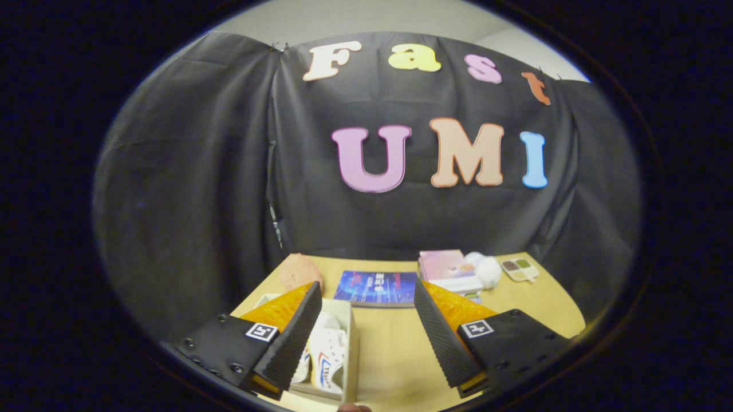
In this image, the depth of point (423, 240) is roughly 81.1 cm.
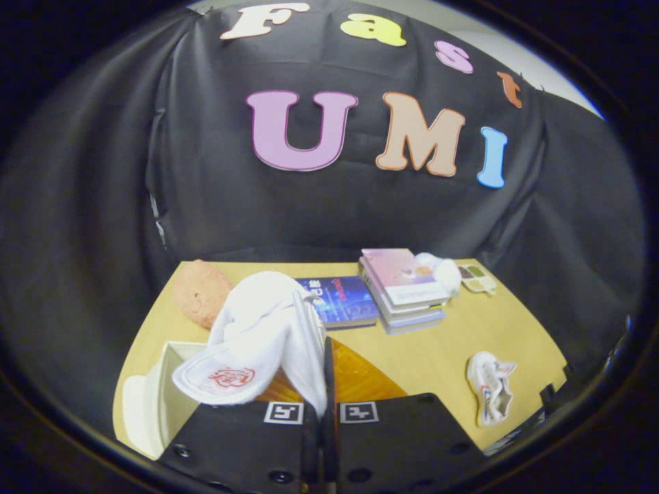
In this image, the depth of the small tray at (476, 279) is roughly 67.8 cm.
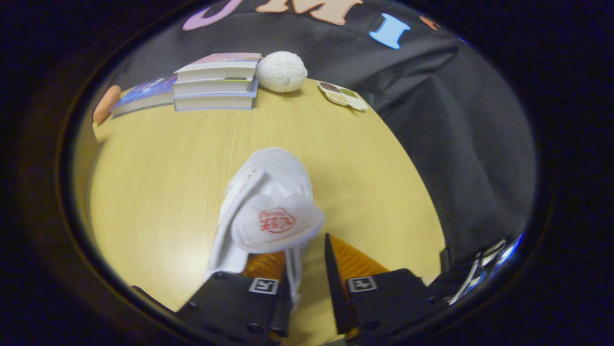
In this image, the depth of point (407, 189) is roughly 29.7 cm.
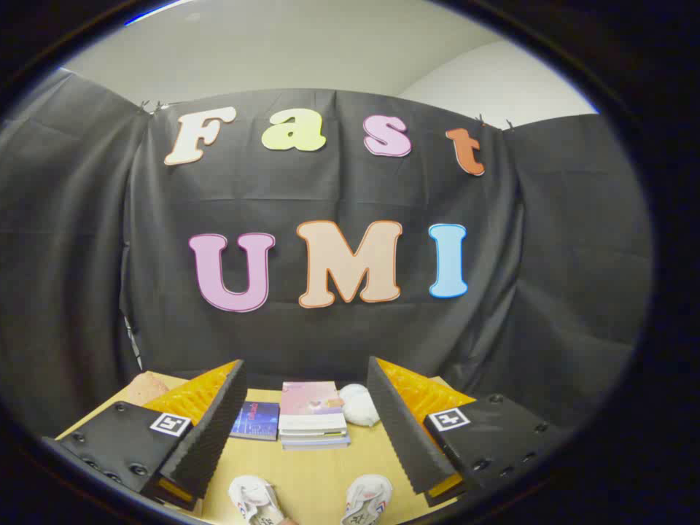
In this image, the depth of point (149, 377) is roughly 42.9 cm.
